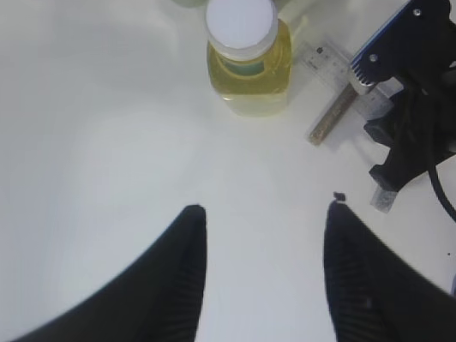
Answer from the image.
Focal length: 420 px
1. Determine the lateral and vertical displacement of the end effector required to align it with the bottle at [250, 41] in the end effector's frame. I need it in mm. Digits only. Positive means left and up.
[7, 32]
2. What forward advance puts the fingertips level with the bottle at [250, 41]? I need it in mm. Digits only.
126
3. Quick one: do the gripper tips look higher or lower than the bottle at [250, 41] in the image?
lower
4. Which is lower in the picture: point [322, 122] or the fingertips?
the fingertips
